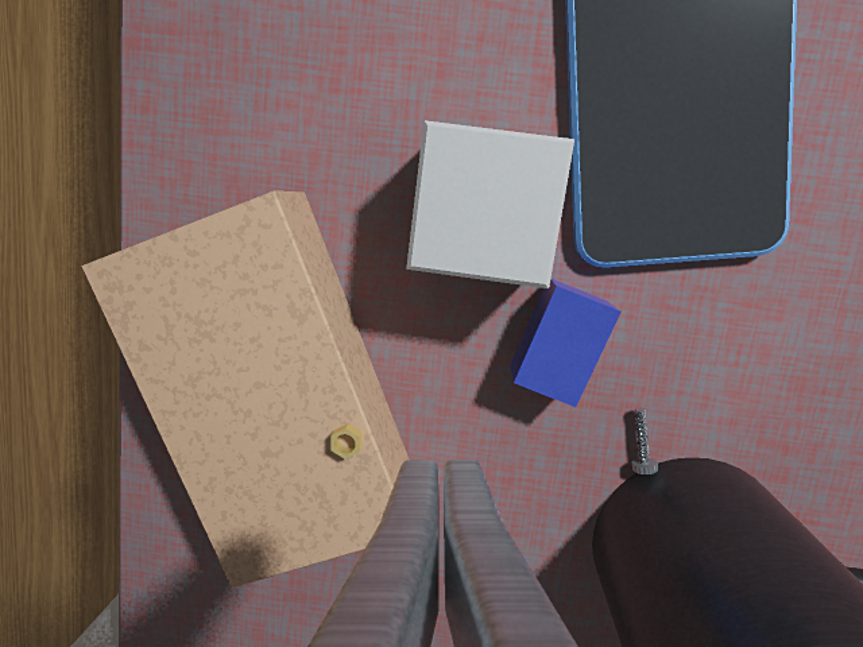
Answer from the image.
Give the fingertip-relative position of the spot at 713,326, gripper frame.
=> 10.3 cm right / 0.2 cm up / 12.7 cm forward.
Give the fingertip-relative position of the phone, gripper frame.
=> 8.2 cm right / 7.2 cm up / 12.2 cm forward.
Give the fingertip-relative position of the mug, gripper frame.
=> 8.1 cm right / 5.4 cm down / 6.2 cm forward.
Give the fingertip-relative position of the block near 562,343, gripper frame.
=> 4.3 cm right / 0.0 cm up / 10.8 cm forward.
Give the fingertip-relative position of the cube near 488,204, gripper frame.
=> 1.4 cm right / 4.8 cm up / 8.9 cm forward.
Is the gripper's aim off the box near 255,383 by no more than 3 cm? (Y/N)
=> N.
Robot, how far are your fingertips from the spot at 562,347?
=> About 11.6 cm.
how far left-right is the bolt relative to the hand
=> 7.9 cm right.
